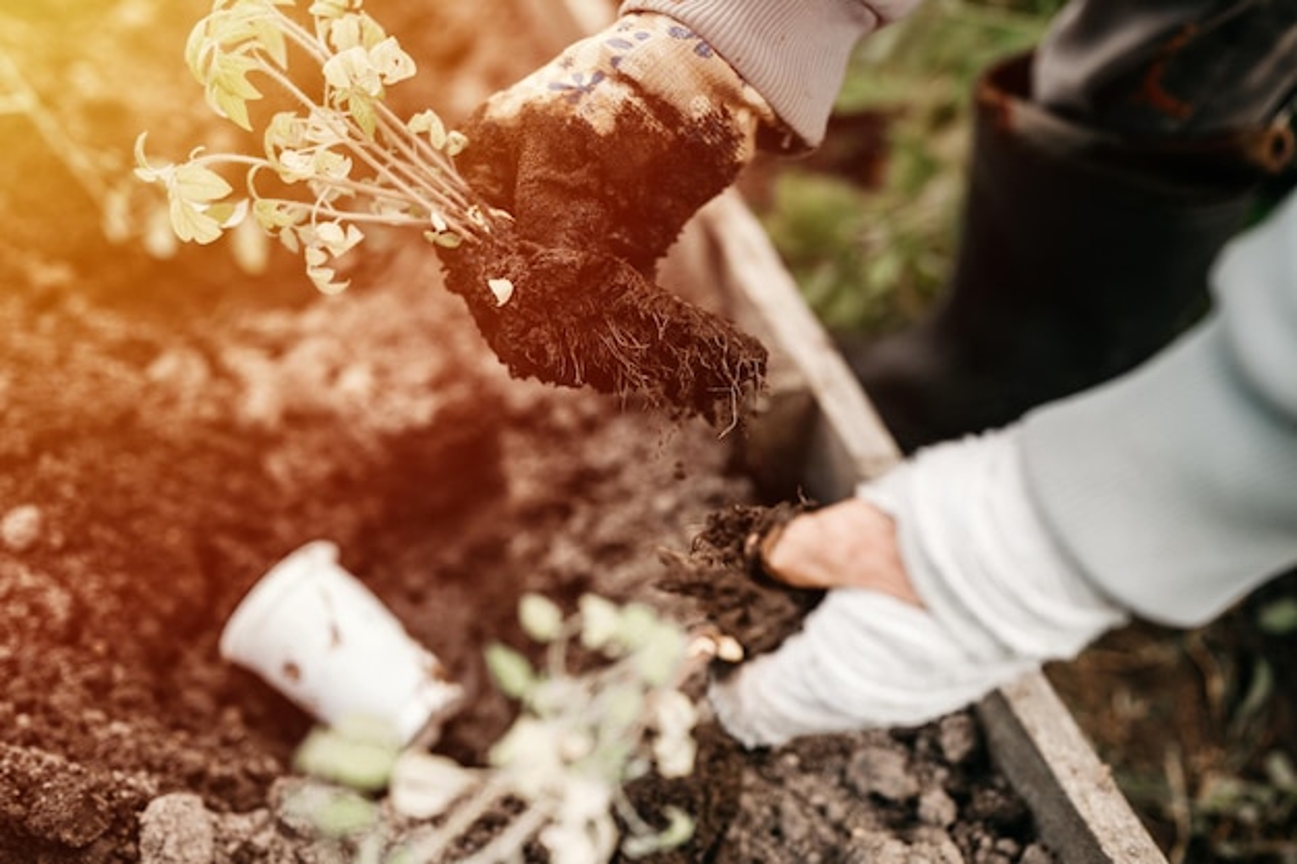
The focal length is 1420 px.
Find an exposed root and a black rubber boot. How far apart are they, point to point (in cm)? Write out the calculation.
Exposed root: at (608, 330), depth ≈ 51.3 cm
Black rubber boot: at (1059, 264), depth ≈ 79.9 cm
Difference across the image ≈ 25.2 cm
Depth difference = 79.9 - 51.3 = 28.6 cm
Straight-line distance = √(difference across the image² + depth difference²) = √(25.2² + 28.6²) = 38.1 cm
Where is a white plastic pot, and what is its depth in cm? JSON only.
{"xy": [336, 647], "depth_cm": 63.4}
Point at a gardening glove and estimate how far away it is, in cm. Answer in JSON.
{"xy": [608, 216], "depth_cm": 52.7}
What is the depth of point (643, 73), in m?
0.503
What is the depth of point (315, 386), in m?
0.781
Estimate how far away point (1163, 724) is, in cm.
82.0
